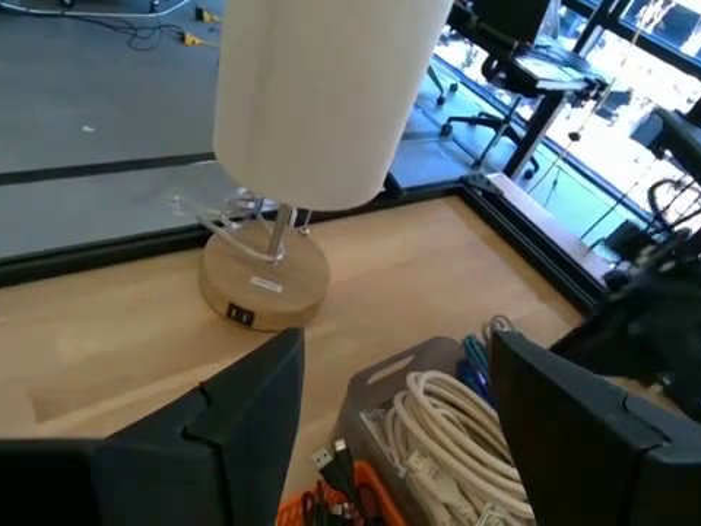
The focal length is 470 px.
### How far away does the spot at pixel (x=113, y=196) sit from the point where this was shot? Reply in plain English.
Looks like 68.7 in.

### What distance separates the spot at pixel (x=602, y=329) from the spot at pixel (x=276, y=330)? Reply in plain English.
About 12.1 in.

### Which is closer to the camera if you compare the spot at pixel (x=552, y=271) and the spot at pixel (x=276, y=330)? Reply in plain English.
The spot at pixel (x=276, y=330), by the look of it.

